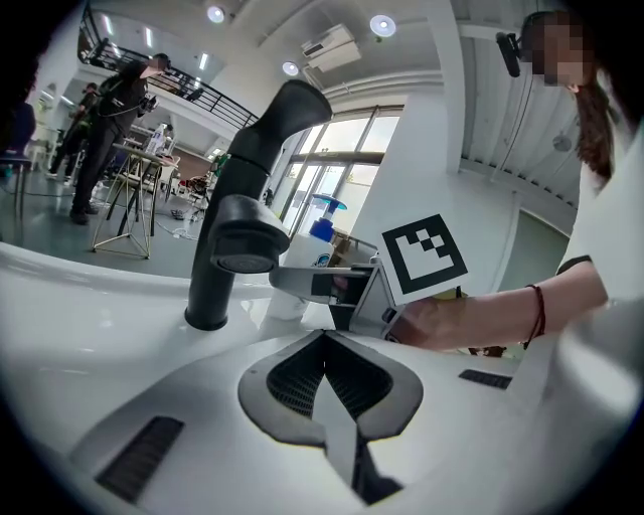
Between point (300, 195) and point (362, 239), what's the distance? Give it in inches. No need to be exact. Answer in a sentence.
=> distance from point (300, 195) to point (362, 239) is roughly 94 inches
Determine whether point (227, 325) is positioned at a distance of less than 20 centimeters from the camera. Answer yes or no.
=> yes
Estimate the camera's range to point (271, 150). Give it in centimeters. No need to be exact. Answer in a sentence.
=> Seen from the camera, point (271, 150) lies at a depth of 10 centimeters.
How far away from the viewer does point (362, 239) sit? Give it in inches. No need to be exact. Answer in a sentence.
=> From where the picture was taken, point (362, 239) is about 100 inches away.
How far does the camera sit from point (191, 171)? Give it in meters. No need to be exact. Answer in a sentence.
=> In this image, the depth of point (191, 171) is roughly 4.57 meters.
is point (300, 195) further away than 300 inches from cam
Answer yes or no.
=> no
